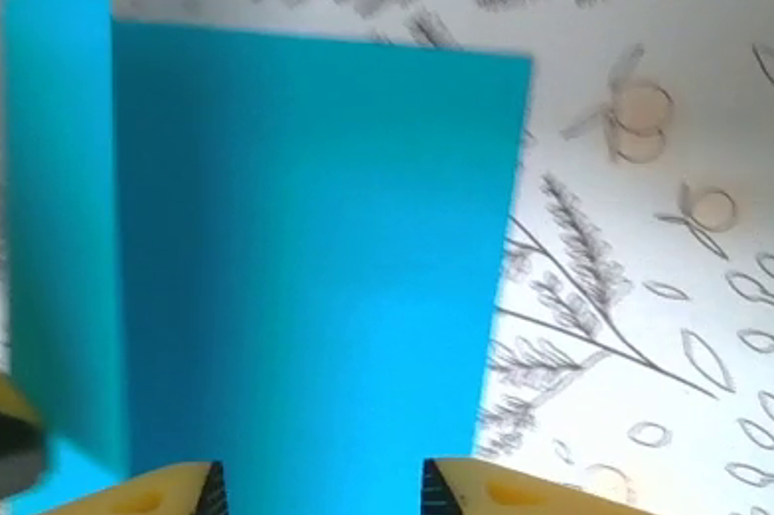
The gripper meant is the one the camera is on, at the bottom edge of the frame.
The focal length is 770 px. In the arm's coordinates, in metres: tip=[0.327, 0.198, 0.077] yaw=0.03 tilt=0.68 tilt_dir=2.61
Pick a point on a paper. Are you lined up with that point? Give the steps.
Paper: at (310, 300)
Going straight down, the gripper lands at: (518, 356)
Offset right in the image ≈ -0.048 m
Offset up in the image ≈ 0.005 m
Image right, in the arm's axes = (cos(yaw), sin(yaw)) = (cos(0.03), sin(0.03)) = (1.000, 0.030)
Image up, in the arm's axes = (-sin(yaw), cos(yaw)) = (-0.030, 1.000)
Move = offset right · image right + offset up · image up = -0.048 · (1.000, 0.030) + 0.005 · (-0.030, 1.000) = (-0.048, 0.004) m
New position = tip + move = (0.327, 0.198) + (-0.048, 0.004) = (0.279, 0.202) m
Distance to move = √((-0.048)² + 0.004²) = 0.048 m
Lined up (within 0.02 m)? 0.048 ≥ 0.02, so no
